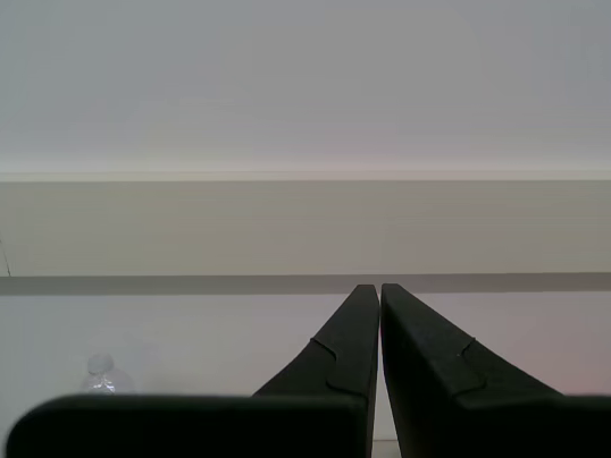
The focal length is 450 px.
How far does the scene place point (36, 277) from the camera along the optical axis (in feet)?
2.005

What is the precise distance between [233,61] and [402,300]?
48.2 centimetres

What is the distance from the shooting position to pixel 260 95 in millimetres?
524

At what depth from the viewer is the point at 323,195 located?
55.0 centimetres

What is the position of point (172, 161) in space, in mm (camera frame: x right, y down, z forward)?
(-163, -83, 556)

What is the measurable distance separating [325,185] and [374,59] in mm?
157

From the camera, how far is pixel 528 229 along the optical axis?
0.547m

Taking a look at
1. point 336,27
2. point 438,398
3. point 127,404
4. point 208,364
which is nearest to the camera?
point 127,404

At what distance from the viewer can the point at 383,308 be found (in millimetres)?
90

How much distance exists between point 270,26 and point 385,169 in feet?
0.696

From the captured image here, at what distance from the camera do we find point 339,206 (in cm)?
55.4

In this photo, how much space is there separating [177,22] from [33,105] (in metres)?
0.203

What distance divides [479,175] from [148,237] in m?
0.427

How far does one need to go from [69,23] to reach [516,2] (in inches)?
19.69

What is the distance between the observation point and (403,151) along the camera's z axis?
53.6 cm

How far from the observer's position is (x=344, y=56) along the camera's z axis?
0.504 meters

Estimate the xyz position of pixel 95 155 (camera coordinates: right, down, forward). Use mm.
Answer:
(-256, -90, 559)

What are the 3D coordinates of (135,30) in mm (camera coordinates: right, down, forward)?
(-191, -225, 509)

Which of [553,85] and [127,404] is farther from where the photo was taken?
[553,85]

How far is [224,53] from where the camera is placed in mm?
512

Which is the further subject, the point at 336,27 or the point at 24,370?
the point at 24,370

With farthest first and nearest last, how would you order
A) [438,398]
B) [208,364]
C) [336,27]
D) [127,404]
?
[208,364] → [336,27] → [438,398] → [127,404]

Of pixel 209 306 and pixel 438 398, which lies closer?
pixel 438 398
